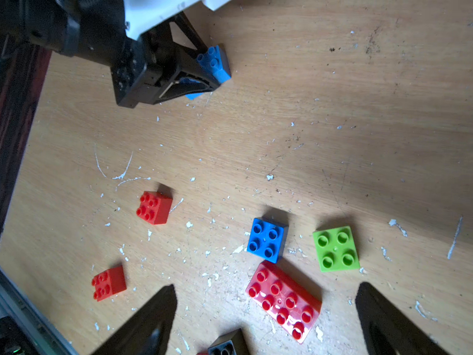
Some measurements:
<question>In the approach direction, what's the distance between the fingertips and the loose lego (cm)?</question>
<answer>Estimated 8.5 cm.</answer>
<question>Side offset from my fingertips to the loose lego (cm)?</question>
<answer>0.6 cm to the right to line up with the loose lego.</answer>
